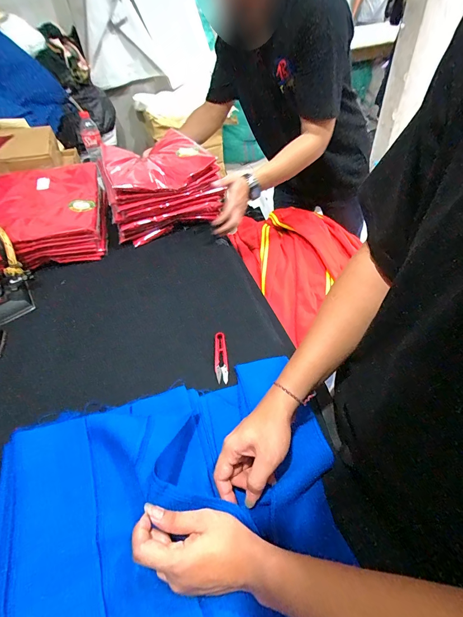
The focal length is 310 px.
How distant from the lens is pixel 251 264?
1061 mm

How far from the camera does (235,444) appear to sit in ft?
1.288

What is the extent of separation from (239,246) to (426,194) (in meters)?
0.708

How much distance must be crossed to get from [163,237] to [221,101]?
564mm

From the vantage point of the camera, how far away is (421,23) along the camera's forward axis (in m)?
1.622

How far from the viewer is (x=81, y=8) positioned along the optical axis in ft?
4.638

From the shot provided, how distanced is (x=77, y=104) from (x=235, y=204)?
1009 millimetres

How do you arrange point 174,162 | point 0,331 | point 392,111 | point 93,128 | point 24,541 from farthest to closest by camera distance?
point 392,111 → point 93,128 → point 174,162 → point 0,331 → point 24,541

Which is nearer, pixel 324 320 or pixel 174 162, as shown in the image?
pixel 324 320

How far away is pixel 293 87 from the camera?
891mm

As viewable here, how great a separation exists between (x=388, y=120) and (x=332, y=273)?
5.418ft

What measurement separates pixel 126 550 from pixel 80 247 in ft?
2.187

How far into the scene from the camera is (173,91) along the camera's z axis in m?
1.585

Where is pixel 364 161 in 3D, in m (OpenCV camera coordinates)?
(0.466, -0.515, 1.094)

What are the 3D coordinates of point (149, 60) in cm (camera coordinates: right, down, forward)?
(-42.8, -129.6, 163.5)

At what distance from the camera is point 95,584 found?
0.362 m

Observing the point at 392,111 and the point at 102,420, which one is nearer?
the point at 102,420

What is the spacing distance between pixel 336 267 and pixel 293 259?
142 mm

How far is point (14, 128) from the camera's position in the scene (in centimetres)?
109.4

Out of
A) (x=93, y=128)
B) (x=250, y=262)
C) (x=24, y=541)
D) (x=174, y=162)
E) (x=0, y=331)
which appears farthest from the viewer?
(x=93, y=128)

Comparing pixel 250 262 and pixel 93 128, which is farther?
pixel 93 128

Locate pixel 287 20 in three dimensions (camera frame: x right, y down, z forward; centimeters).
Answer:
(13.1, -67.4, 73.1)

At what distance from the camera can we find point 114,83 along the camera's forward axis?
1.526m
